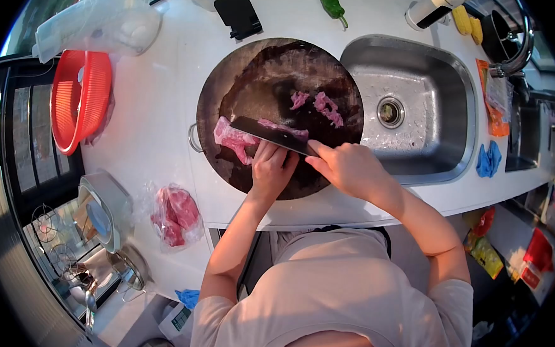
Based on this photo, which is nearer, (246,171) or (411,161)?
(246,171)

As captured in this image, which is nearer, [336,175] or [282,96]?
[336,175]

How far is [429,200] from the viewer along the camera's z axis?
0.42 m

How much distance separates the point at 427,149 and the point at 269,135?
61.7cm

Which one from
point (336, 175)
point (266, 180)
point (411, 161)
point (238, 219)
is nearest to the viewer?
point (336, 175)

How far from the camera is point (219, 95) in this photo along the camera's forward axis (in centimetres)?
36.4

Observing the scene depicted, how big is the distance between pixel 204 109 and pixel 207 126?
0.04 m

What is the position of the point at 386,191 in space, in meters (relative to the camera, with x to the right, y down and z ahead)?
(0.151, 0.026, 0.238)

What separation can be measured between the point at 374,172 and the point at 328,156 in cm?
7.1

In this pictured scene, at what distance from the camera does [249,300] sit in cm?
22.7

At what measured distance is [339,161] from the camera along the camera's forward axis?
0.842ft

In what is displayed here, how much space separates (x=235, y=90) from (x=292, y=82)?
0.11 metres

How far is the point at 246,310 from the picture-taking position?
0.21 m

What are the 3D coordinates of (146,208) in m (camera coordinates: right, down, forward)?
(-0.389, 0.105, 0.479)

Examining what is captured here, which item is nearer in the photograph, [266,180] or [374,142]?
[266,180]

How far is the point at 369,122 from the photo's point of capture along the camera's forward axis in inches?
22.95

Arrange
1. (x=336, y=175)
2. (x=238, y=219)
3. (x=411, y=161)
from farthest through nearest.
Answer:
(x=411, y=161) → (x=238, y=219) → (x=336, y=175)

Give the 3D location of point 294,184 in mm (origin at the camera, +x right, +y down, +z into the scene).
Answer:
(35, 23, 404)

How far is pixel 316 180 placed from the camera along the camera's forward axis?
393 mm

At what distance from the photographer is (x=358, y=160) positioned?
0.25 m

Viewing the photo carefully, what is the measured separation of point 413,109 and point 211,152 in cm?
66.2

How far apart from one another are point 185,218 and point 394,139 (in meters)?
0.70

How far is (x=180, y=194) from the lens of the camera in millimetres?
457
